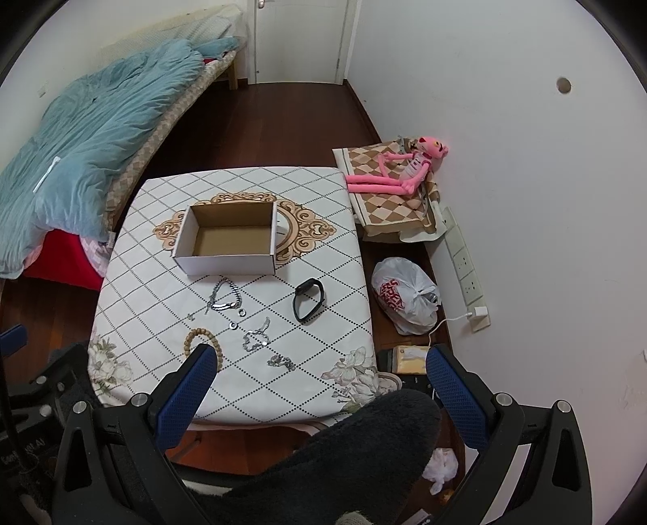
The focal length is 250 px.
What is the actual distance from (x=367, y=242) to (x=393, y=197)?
23.2 centimetres

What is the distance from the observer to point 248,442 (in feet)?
2.14

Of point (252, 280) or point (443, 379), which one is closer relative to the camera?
point (443, 379)

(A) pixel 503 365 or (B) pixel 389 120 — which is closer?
(A) pixel 503 365

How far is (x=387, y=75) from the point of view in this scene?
3.521 feet

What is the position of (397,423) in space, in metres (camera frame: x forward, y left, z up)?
(0.283, -0.103, -0.203)

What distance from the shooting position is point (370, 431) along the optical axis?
0.931ft

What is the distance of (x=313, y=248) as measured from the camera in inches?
19.33

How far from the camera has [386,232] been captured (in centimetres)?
84.0

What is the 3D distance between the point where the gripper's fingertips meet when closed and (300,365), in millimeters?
281

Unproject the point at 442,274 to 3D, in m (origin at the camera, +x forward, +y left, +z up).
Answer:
(0.855, -0.452, 0.000)

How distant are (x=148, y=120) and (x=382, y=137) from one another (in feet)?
4.12

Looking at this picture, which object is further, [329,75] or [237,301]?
[329,75]

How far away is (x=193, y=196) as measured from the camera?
53.0 centimetres

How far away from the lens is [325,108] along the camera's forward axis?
166.2 centimetres

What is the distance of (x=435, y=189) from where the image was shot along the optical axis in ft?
2.74

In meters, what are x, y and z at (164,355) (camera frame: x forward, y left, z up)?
(0.359, 0.277, -0.144)

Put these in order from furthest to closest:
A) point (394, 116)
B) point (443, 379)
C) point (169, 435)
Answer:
point (394, 116)
point (443, 379)
point (169, 435)

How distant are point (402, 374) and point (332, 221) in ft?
1.84

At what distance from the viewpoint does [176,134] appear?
4.478ft

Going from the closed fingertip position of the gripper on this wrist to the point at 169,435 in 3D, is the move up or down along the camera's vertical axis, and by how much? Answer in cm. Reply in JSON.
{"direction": "down", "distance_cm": 1.7}

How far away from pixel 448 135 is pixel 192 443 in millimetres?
1384

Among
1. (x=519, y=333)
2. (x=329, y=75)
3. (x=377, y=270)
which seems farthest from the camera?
(x=329, y=75)

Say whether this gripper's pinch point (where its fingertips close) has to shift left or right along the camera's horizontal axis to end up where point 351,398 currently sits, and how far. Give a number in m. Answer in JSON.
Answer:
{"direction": "right", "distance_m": 0.047}

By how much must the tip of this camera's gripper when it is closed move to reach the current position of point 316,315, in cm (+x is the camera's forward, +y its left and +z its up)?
(29.8, 1.1, -3.4)

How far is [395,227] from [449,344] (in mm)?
470

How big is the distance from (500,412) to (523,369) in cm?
64.7
